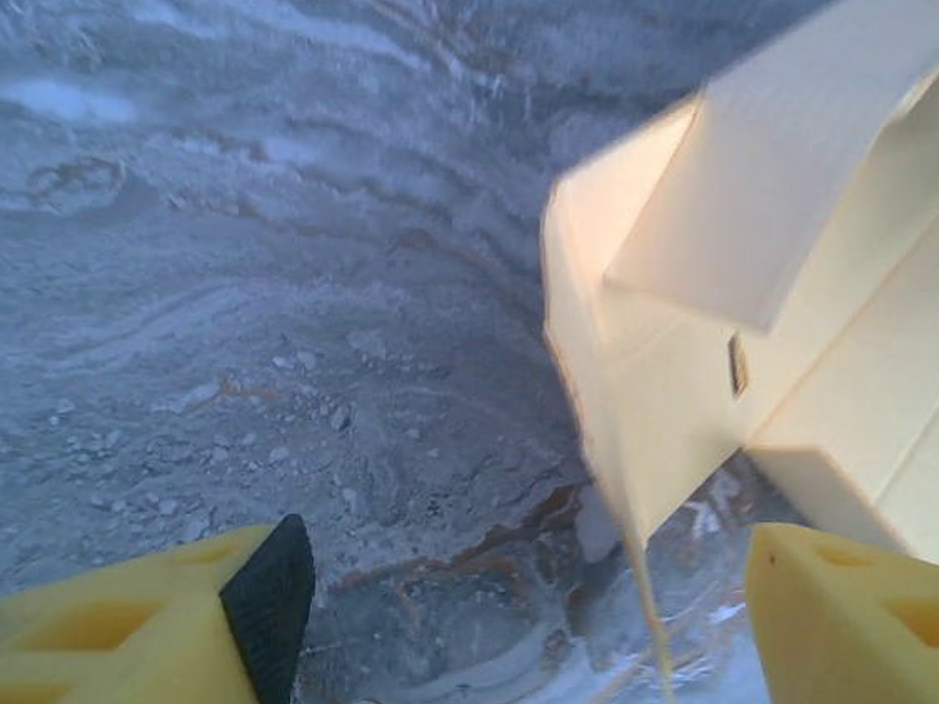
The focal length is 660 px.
With the gripper as reference, the paper box @ (x=706, y=347) sits to the right.
In the gripper's forward direction, the gap from the tips to the paper box @ (x=706, y=347) measures 0.07 metres.
